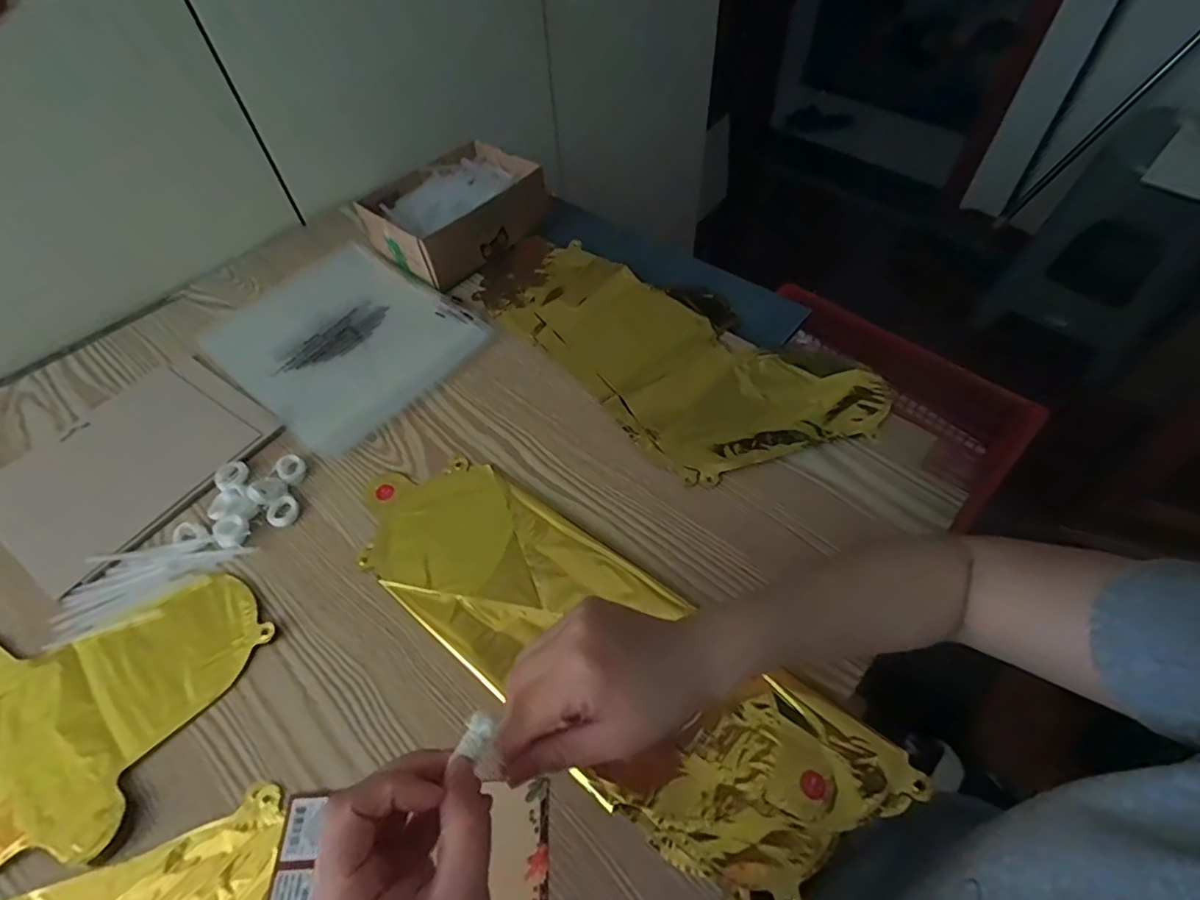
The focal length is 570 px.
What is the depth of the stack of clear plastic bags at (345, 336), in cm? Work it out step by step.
Endpoints: (200, 347), (490, 328)
Physical size ≈ 30.3 cm
Size in pixels = √((490 − 200)² + (347 − 328)²) = 291 px
Depth = focal length × physical size ÷ size in pixels = 570 × 30.3 ÷ 291 = 59.4 cm
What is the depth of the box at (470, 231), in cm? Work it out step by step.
Endpoints: (376, 250), (541, 166)
Physical size ≈ 21.6 cm
Size in pixels = √((541 − 376)² + (250 − 166)²) = 185 px
Depth = focal length × physical size ÷ size in pixels = 570 × 21.6 ÷ 185 = 66.6 cm
